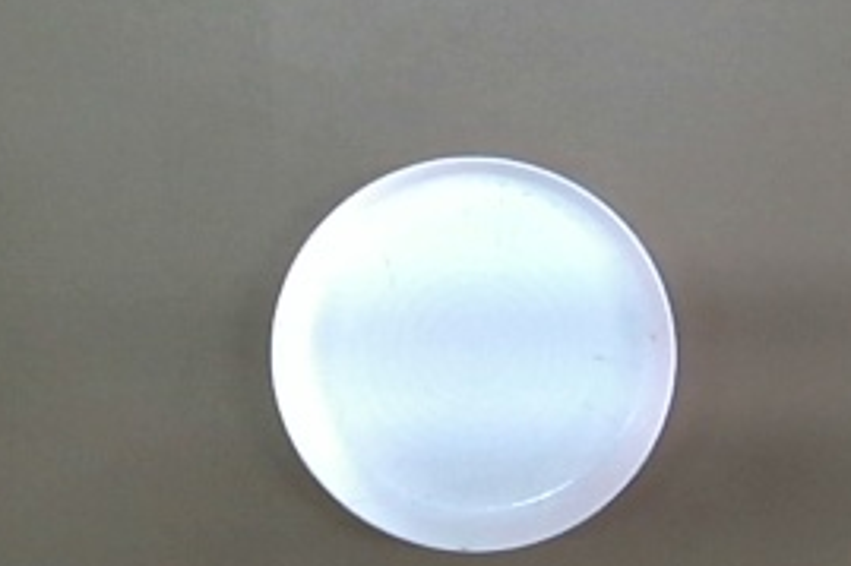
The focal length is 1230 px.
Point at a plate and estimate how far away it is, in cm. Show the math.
Pixel: (476, 327)
Edges: (273, 355), (675, 355)
Size in the image = 675 - 273 = 402 px
Physical size ≈ 18.5 cm
Depth = focal length · physical size / size in the image = 1230 · 18.5 / 402 = 56.6 cm
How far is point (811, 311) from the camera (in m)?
0.58
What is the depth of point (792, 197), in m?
0.57
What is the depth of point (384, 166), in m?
0.57
